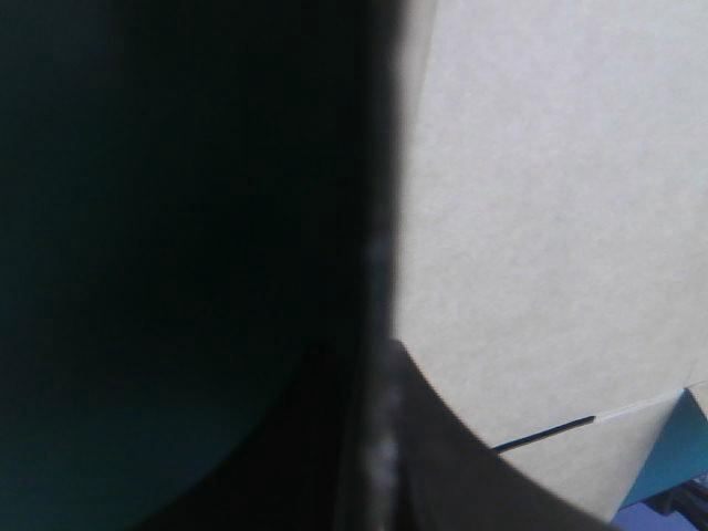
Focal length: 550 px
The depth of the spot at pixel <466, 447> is 76 millimetres.
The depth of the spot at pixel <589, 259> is 183 millimetres.
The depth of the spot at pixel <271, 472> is 71 millimetres.
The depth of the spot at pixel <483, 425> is 197 millimetres.
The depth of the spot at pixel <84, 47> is 92 millimetres.
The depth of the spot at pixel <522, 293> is 176 millimetres.
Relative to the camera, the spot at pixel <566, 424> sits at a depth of 224 millimetres.
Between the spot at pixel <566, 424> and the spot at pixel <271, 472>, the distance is 188 millimetres.
